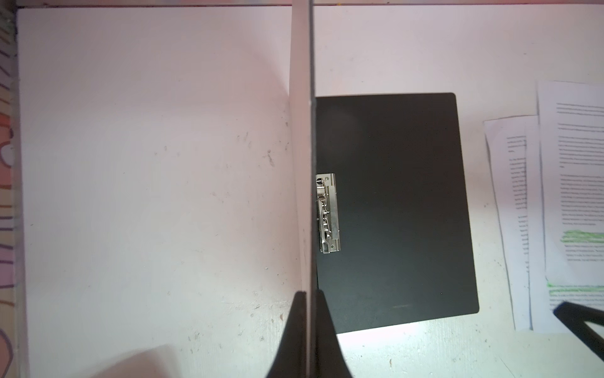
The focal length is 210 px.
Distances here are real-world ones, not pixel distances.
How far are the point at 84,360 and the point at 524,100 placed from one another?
70.5 cm

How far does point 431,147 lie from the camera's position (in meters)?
0.32

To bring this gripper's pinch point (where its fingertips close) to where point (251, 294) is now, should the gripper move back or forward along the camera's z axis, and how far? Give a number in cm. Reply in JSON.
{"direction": "forward", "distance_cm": 18.5}

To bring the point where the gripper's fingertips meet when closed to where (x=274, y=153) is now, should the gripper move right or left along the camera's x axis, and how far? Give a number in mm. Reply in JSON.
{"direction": "left", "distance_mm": 40}

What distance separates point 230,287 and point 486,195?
1.290ft

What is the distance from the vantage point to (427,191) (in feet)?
1.02

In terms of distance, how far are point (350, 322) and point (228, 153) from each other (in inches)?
10.70

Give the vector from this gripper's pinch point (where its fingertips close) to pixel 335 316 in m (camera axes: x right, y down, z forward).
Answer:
(0.043, 0.115, 0.194)

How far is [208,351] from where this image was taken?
27.1 centimetres

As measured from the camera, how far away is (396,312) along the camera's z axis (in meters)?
0.30

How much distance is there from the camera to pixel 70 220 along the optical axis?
0.26 metres

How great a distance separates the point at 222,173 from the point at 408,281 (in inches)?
11.64

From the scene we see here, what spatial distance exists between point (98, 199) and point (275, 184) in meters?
0.22

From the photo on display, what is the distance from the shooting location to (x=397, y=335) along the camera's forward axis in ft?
0.97

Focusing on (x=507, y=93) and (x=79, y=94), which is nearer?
(x=79, y=94)

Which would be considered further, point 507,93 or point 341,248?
point 507,93

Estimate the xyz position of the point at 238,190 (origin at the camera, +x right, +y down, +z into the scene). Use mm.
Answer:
(-88, 5, 286)

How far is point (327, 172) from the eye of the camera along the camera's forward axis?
0.979 ft

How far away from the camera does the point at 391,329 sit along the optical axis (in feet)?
0.97

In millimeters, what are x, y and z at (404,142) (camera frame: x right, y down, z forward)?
(148, -60, 313)

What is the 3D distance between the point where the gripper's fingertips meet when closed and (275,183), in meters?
0.21

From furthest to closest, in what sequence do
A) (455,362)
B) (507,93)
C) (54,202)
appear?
(507,93) → (455,362) → (54,202)

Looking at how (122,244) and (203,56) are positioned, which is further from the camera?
(203,56)

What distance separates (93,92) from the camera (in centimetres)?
27.5

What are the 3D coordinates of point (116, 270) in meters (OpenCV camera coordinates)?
(-0.236, 0.099, 0.266)

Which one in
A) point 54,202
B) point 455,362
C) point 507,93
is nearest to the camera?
point 54,202

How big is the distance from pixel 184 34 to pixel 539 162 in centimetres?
56.3
